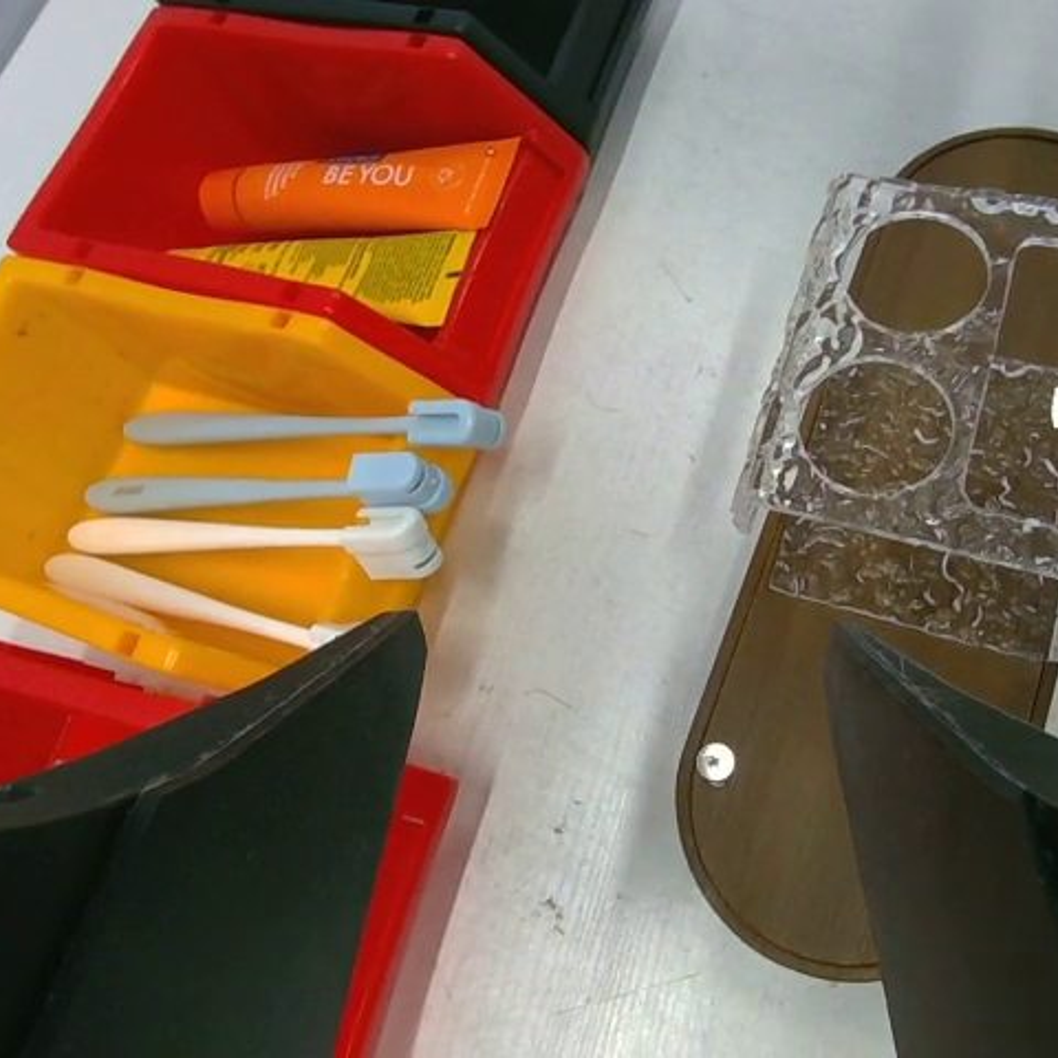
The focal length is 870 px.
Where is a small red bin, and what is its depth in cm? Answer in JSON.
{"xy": [208, 93], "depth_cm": 36.3}
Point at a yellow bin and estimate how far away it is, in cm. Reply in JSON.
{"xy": [67, 351], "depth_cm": 33.5}
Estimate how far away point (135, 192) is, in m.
0.35
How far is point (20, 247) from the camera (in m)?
0.31
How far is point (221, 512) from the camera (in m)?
0.33
